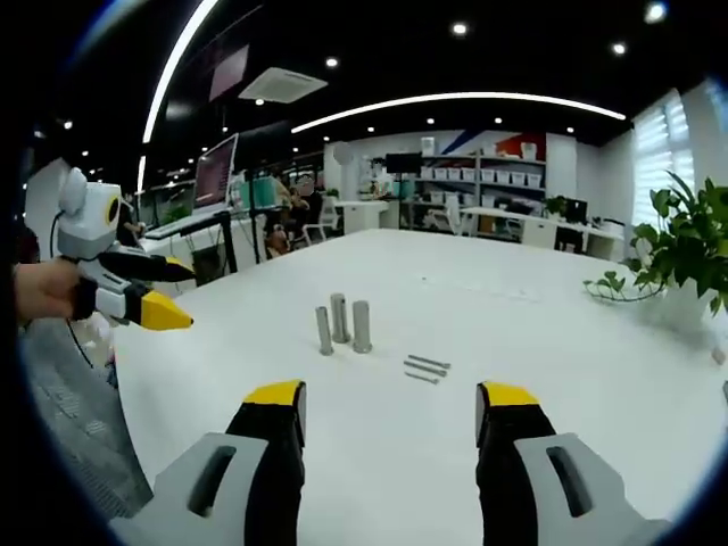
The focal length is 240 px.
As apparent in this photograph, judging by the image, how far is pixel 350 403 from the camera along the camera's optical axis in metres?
0.212

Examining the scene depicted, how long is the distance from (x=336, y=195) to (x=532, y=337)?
4.621m

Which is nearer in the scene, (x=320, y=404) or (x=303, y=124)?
(x=320, y=404)

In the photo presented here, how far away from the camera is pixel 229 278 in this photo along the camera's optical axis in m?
0.545

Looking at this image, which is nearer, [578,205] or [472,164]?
[578,205]

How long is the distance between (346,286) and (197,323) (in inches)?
12.27

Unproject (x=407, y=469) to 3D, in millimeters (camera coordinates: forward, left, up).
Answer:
(142, -22, -150)

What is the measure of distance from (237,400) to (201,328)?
20.0cm

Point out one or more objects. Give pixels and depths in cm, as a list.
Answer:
- pins [342, 325]: 30.7 cm

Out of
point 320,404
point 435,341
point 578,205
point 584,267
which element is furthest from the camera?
point 578,205

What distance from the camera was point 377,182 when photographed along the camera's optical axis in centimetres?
456.7

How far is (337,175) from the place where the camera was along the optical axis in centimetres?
583.3

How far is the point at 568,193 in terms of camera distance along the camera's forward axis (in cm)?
381.3

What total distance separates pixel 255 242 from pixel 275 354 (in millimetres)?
1766

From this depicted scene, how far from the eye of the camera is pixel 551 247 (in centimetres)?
232.3

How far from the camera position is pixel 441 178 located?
515.6cm

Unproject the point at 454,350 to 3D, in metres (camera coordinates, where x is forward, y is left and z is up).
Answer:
(0.288, -0.097, -0.094)

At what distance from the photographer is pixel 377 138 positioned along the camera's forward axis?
5.691 metres
